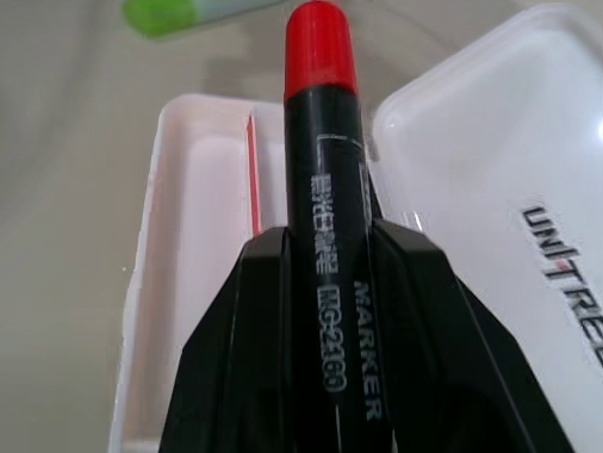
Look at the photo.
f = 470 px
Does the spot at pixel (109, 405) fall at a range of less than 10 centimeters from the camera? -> no
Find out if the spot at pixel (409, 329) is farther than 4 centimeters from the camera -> yes
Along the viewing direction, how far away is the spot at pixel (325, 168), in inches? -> roughly 3.8 inches
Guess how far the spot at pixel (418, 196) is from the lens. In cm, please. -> roughly 19.0 centimeters
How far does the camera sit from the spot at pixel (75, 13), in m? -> roughly 0.278 meters
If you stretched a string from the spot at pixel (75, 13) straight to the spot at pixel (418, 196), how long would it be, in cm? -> roughly 23.6 centimeters
